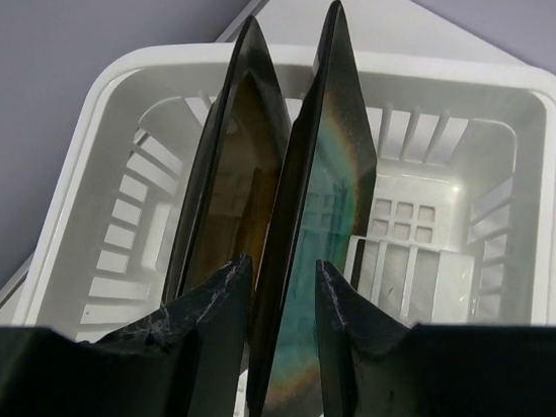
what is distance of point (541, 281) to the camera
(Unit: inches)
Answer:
8.0 inches
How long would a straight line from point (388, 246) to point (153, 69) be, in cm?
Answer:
23.8 centimetres
